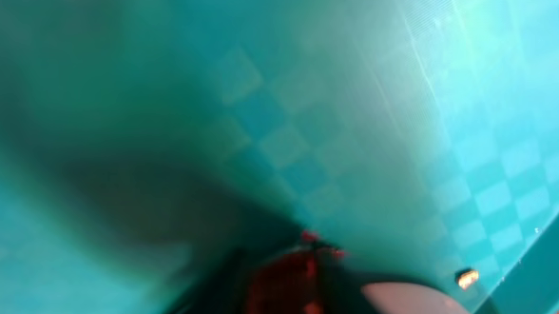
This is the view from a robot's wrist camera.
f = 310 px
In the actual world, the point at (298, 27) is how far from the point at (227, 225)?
6.7 centimetres
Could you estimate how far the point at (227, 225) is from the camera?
10.6 centimetres
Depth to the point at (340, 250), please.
11.7 centimetres
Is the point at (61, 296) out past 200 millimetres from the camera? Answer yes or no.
No
